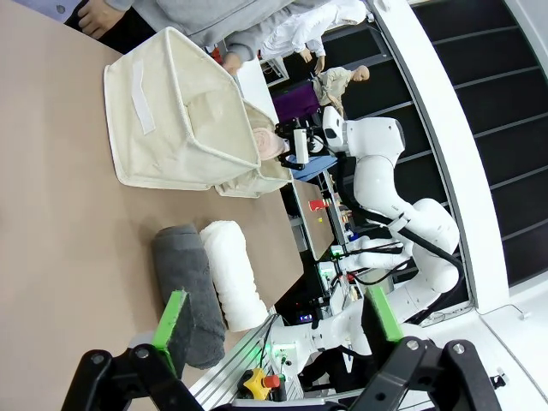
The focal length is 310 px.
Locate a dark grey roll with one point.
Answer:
(192, 291)

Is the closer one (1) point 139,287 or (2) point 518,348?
(1) point 139,287

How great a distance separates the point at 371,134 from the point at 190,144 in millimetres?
443

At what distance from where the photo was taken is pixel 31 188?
26.5cm

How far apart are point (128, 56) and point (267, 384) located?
0.83 metres

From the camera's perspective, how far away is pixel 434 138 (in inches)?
156.91

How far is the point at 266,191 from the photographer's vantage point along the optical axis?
2.945 feet

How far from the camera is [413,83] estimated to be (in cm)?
398.2

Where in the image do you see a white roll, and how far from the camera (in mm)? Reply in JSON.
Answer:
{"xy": [236, 274], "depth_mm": 553}

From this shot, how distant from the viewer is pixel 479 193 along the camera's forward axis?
12.263 feet

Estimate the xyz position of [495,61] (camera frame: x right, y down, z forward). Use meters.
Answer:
(3.380, -2.274, 3.475)

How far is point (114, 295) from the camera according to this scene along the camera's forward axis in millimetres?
342

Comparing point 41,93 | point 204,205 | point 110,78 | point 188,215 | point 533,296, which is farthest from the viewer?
point 533,296

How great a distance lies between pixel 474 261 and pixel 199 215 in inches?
174.27

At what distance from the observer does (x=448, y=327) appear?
377.1cm

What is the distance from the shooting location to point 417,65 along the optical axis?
12.838ft

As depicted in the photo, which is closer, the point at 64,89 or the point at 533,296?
the point at 64,89

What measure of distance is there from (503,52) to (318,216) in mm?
4135

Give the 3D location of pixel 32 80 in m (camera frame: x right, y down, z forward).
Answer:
(-0.306, -0.165, 0.284)
